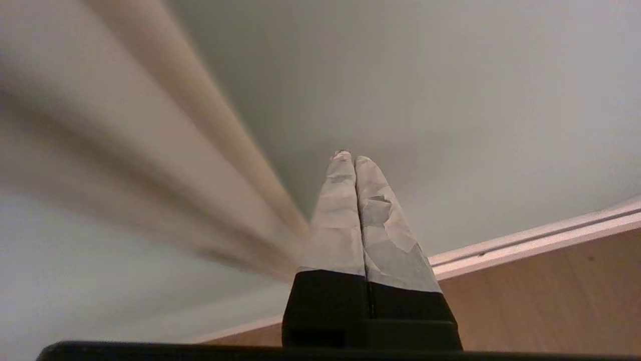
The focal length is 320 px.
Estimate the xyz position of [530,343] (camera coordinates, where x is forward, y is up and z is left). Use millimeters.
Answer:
(767, -388, -508)

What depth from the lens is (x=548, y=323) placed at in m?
0.783

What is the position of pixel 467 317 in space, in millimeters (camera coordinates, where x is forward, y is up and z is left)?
(794, -336, -366)

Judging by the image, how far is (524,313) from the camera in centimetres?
79.5

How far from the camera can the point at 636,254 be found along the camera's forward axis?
84.3cm

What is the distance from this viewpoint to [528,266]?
0.845m

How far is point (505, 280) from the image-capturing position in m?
0.834

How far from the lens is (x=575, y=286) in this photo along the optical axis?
2.685 feet

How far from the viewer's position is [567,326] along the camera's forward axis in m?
0.778

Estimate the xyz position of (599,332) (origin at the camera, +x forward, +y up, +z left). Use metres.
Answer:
(0.771, -0.364, -0.681)

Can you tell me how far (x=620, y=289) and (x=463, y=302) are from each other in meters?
0.406

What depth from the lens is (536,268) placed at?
842mm

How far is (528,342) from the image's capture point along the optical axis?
2.520ft
